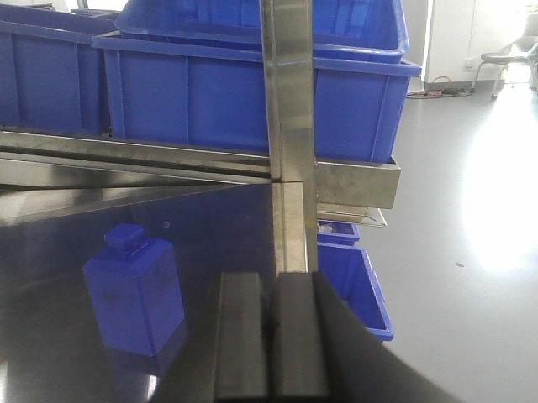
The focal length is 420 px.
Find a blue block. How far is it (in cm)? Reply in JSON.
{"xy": [131, 276], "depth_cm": 27.1}
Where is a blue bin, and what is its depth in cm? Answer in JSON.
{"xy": [346, 266], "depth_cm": 113.2}
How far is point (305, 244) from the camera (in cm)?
42.8
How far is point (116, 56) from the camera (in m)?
0.60
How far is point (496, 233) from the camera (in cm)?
174.2
